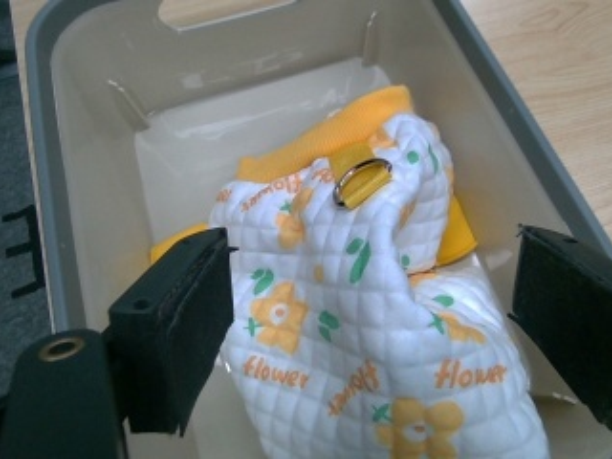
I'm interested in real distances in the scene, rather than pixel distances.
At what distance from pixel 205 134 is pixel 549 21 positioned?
266mm

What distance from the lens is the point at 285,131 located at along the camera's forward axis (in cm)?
26.9

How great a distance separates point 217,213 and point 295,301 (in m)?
0.070

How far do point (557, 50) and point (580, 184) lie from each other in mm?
109

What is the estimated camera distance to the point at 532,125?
16.5cm

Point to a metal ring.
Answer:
[362,176]

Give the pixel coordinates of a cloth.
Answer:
(370,326)

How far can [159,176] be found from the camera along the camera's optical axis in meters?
0.260

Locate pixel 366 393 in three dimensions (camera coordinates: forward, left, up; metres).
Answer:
(0.136, -0.020, -0.054)

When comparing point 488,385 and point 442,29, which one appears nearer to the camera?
point 488,385

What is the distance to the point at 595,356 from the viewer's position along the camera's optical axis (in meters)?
0.071

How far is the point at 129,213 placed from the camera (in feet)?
0.739

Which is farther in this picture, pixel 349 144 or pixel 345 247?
pixel 349 144

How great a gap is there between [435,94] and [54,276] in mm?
200

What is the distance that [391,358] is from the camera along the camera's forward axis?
0.418ft

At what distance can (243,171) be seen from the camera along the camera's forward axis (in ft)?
0.741

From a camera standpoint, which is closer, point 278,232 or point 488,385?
point 488,385

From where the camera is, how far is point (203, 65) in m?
0.258

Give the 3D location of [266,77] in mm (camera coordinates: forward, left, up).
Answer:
(278, 26, 102)
